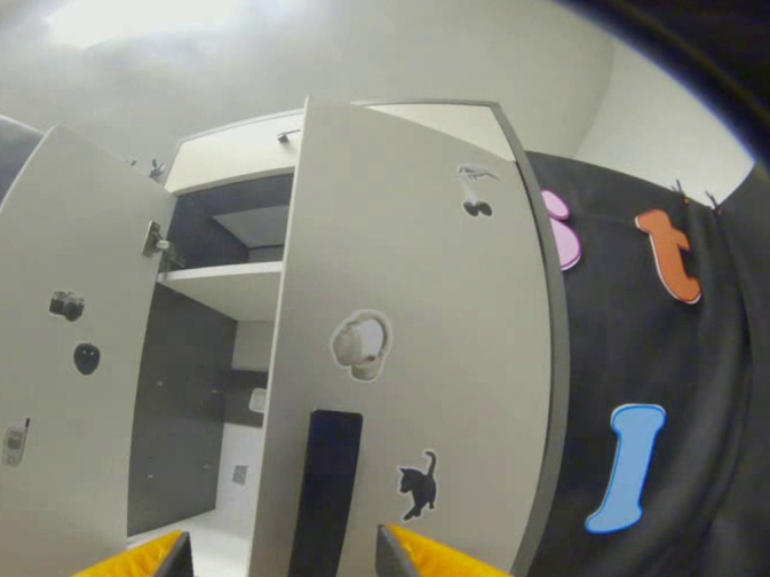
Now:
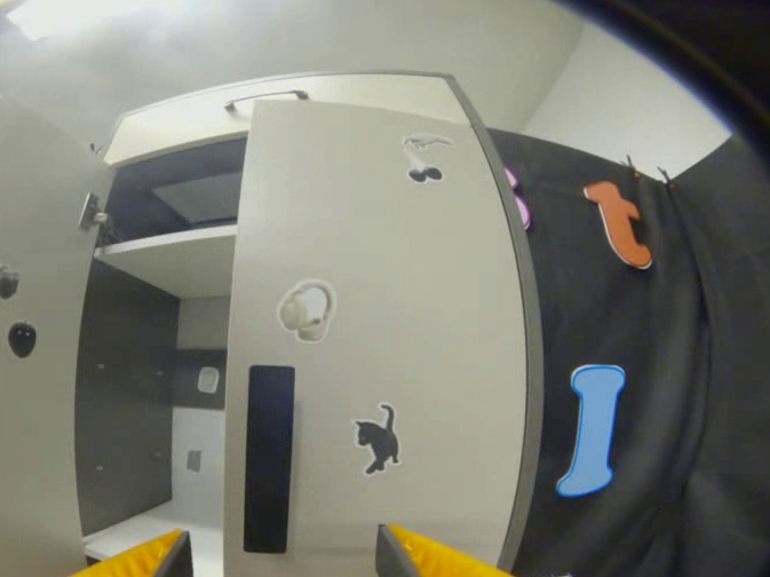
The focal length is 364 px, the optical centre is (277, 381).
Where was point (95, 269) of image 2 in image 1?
[158, 293]
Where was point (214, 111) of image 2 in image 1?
[267, 142]
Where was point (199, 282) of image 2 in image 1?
[255, 307]
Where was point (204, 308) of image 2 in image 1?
[258, 331]
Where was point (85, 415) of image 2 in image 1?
[141, 427]
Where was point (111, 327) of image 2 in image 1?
[171, 347]
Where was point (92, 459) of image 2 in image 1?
[143, 468]
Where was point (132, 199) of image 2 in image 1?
[193, 226]
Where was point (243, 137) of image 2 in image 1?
[297, 172]
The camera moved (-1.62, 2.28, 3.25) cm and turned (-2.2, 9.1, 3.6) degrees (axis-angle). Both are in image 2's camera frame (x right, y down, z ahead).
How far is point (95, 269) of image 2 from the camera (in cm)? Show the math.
In image 1: (158, 293)
Lens distortion: too large to triangulate
Depth: about 47.7 cm
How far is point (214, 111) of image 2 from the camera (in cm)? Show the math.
In image 1: (267, 142)
Lens distortion: too large to triangulate
Depth: about 39.9 cm
